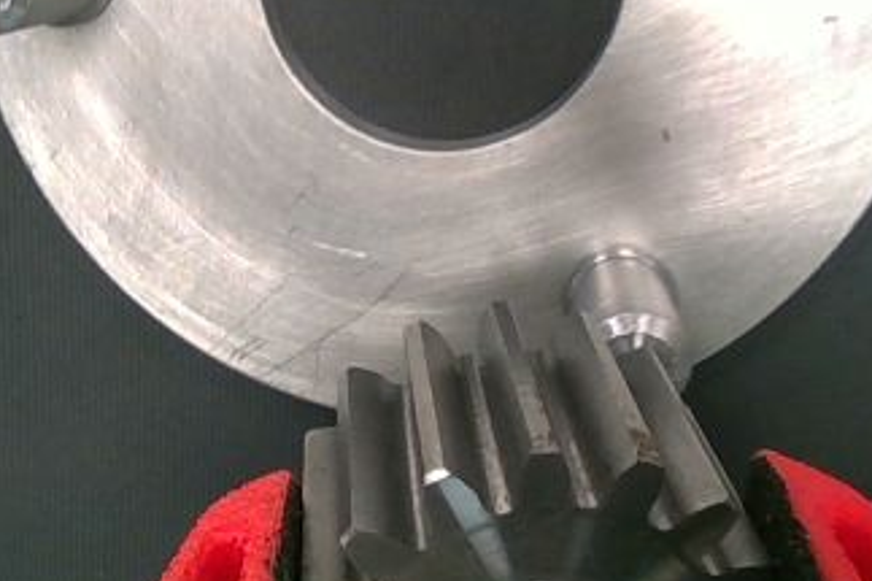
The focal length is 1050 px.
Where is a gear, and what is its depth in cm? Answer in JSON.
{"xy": [533, 541], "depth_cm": 8.3}
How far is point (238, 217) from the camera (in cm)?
15.9
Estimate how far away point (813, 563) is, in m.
0.079
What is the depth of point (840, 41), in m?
0.143
